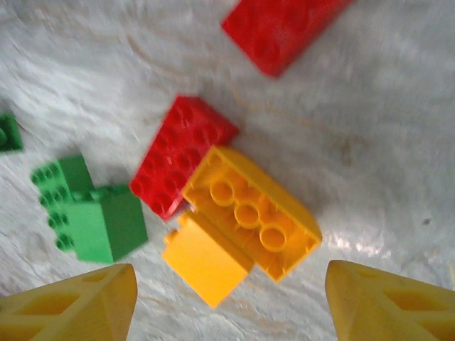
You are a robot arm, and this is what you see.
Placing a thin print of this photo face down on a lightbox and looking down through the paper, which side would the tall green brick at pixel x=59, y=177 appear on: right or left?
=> right
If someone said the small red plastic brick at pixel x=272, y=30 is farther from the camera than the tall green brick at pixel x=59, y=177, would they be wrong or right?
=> wrong
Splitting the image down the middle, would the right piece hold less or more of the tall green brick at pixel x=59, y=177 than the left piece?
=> less
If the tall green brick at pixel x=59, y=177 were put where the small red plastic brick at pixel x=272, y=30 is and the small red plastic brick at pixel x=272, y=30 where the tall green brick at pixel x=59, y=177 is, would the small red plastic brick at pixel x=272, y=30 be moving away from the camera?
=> yes
